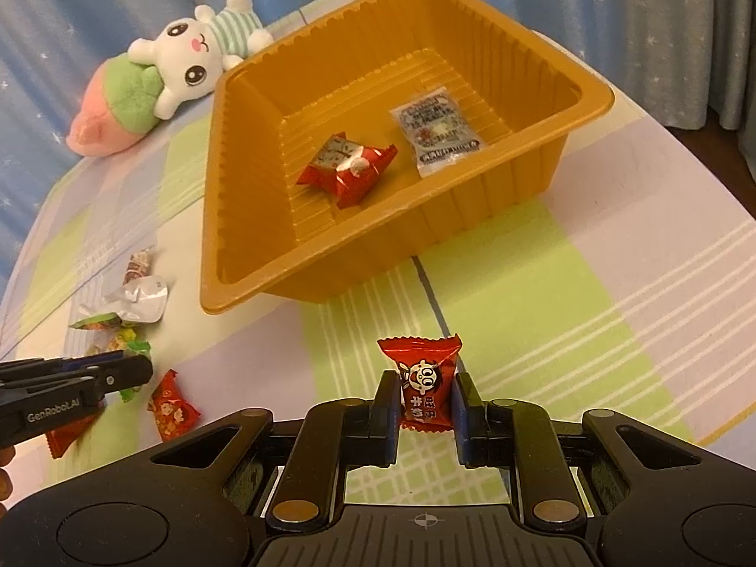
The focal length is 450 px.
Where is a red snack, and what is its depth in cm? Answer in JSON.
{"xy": [424, 363], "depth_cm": 14.0}
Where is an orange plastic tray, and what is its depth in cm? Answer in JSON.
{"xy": [418, 35], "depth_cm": 36.0}
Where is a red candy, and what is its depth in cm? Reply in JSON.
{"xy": [174, 414], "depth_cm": 22.6}
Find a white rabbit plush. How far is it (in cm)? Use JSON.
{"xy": [190, 54], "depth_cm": 46.6}
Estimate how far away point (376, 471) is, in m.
0.187
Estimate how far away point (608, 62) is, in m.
1.030
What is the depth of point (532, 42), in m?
0.215
